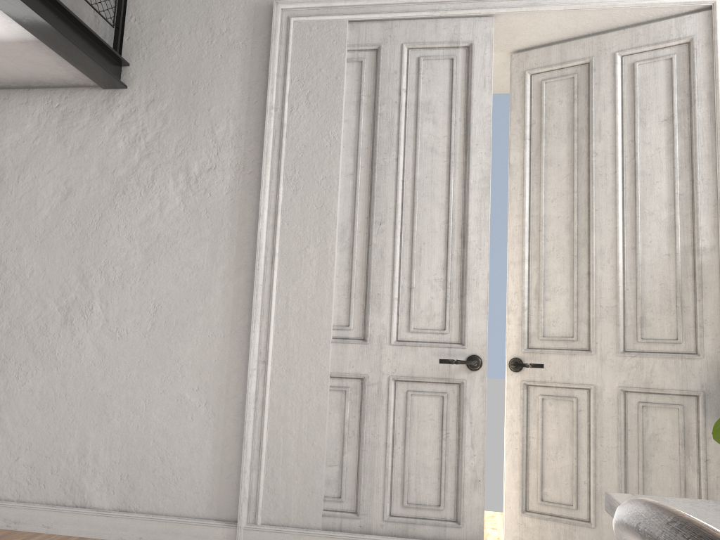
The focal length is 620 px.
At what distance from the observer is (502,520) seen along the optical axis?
397cm

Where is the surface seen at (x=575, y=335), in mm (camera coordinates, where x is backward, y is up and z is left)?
(-3275, -317, -1132)

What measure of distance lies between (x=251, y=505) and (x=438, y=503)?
3.06ft

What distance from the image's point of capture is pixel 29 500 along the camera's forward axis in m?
3.32

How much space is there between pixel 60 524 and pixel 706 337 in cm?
336

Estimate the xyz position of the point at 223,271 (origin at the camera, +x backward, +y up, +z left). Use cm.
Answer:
(-333, 2, 73)

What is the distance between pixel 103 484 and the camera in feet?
10.7

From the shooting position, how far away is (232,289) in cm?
331

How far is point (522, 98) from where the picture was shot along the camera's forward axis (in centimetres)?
360

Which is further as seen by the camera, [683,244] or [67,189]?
[67,189]

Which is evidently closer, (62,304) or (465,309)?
(465,309)

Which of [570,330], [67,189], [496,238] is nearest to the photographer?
[570,330]

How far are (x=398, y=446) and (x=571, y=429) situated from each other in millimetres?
919

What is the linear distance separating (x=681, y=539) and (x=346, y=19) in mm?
3501

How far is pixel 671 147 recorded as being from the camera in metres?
3.16

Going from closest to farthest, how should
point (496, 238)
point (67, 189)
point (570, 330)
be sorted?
1. point (570, 330)
2. point (67, 189)
3. point (496, 238)

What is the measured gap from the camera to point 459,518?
3.00 meters

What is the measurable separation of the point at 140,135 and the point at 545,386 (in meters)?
2.63

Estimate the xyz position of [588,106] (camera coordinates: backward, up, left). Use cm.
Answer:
(-341, 92, -125)

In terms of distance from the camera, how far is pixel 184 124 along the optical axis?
11.4 ft

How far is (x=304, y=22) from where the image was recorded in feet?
11.3

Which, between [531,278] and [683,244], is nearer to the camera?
[683,244]

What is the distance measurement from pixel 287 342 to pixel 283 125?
3.83 ft
